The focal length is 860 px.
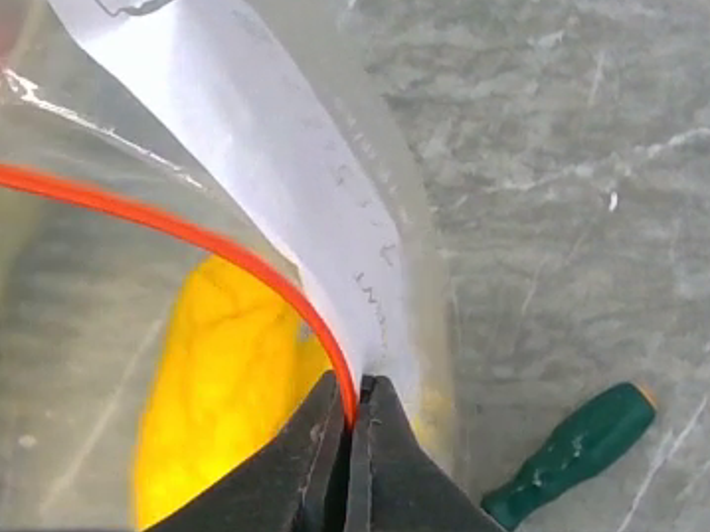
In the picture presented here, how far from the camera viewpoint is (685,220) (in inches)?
15.60

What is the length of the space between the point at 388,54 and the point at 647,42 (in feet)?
0.41

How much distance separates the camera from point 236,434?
0.932 ft

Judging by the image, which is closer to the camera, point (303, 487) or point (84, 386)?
point (303, 487)

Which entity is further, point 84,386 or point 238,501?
point 84,386

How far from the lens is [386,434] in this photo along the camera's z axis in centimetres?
11.0

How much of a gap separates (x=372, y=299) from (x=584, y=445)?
0.857 feet

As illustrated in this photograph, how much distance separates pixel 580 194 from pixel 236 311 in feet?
0.61

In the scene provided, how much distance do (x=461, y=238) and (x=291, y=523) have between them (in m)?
0.32

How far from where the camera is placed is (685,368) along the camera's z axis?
1.265 feet

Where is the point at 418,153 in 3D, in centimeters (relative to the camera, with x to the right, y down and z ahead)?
(3.0, -5.3, 40.6)

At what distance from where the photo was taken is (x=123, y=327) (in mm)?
399

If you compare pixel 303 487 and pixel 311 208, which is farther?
pixel 311 208

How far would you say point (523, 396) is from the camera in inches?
15.22

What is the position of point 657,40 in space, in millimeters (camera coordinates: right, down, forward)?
(146, -109, 411)

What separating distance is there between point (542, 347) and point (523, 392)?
2.3 cm

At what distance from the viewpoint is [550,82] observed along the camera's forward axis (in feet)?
1.34

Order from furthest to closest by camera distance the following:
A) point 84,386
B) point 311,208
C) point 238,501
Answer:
point 84,386
point 311,208
point 238,501

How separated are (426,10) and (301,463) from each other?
0.35 metres

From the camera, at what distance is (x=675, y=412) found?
383mm

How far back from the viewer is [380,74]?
16.25 inches

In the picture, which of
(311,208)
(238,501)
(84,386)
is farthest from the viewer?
(84,386)

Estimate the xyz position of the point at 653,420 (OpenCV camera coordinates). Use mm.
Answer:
(130, 67, 366)
